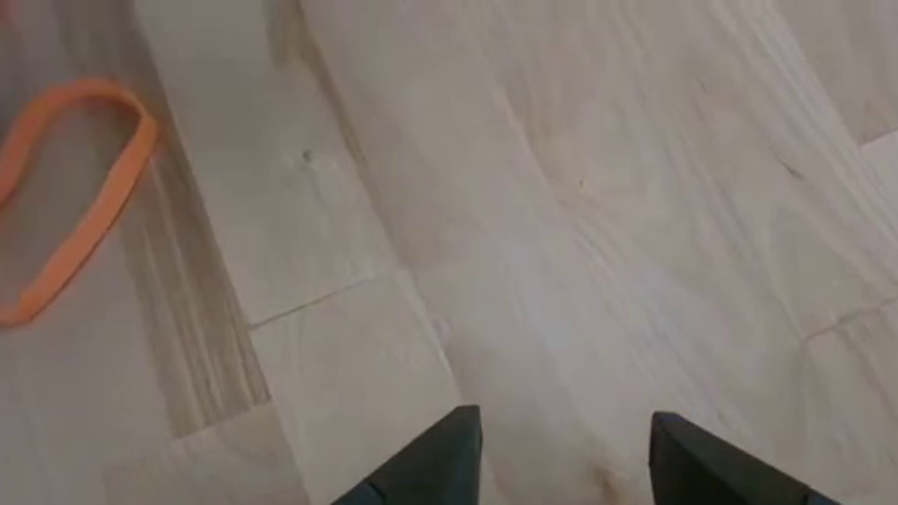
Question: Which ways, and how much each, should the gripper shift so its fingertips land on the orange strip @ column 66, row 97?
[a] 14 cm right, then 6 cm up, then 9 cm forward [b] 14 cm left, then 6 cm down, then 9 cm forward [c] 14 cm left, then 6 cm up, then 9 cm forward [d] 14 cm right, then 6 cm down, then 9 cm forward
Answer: [c] 14 cm left, then 6 cm up, then 9 cm forward

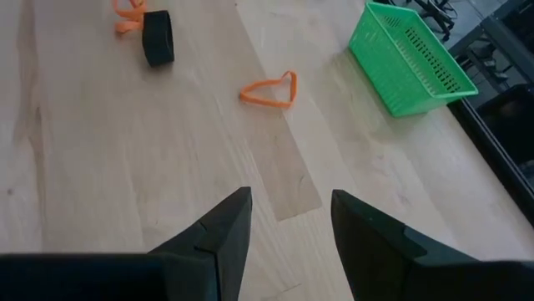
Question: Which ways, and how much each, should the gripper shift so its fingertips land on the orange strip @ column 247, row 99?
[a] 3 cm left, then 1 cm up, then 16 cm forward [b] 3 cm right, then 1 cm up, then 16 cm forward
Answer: [a] 3 cm left, then 1 cm up, then 16 cm forward

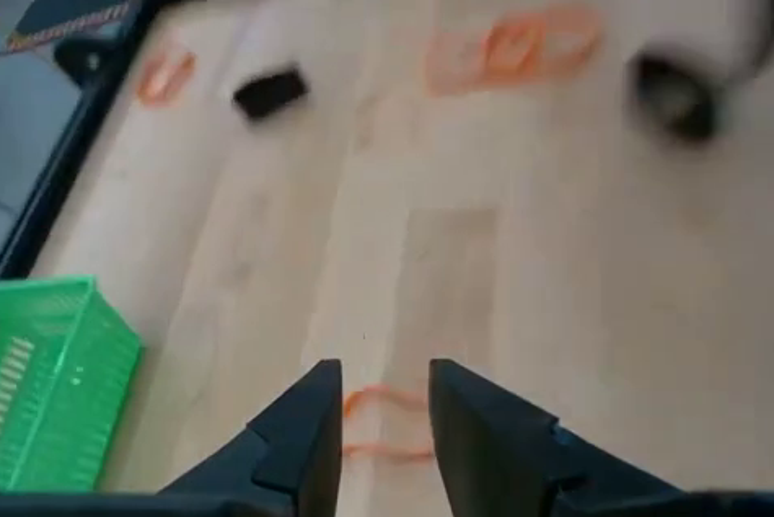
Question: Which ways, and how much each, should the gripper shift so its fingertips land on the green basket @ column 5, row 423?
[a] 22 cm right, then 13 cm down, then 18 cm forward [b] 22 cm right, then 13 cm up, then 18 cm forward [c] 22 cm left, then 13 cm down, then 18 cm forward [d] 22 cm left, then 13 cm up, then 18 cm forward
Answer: [c] 22 cm left, then 13 cm down, then 18 cm forward

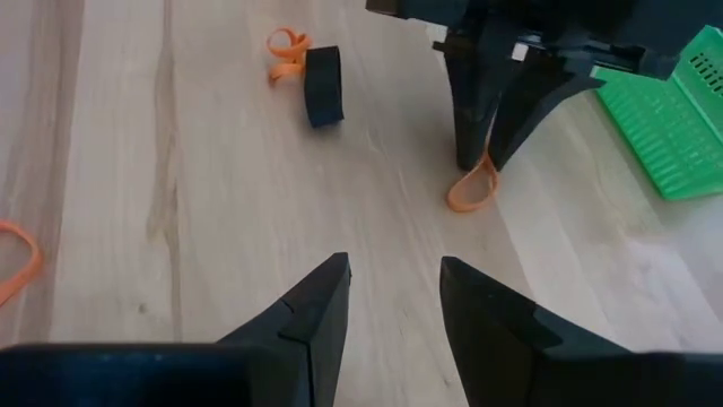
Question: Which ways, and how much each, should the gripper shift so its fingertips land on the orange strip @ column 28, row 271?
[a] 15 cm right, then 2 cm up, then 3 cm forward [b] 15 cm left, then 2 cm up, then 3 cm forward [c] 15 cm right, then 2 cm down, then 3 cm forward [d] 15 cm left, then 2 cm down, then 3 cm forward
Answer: [d] 15 cm left, then 2 cm down, then 3 cm forward

